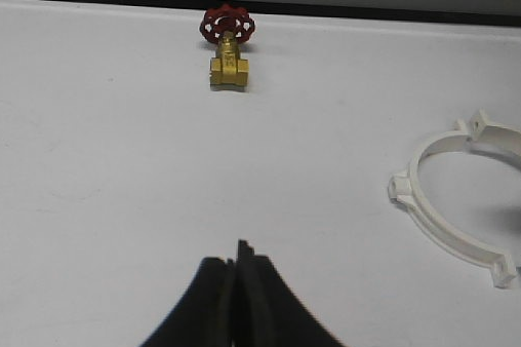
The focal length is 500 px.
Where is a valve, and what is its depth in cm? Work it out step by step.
Position in the image: (227, 27)
Opposite edges: (225, 83), (228, 4)
Apparent size = √((228 − 225)² + (83 − 4)²) = 79 px
Physical size ≈ 7.5 cm
Depth = focal length × physical size ÷ apparent size = 500 × 7.5 ÷ 79 = 47.5 cm
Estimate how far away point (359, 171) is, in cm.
41.8
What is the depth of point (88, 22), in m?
0.508
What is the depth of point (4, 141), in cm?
40.1
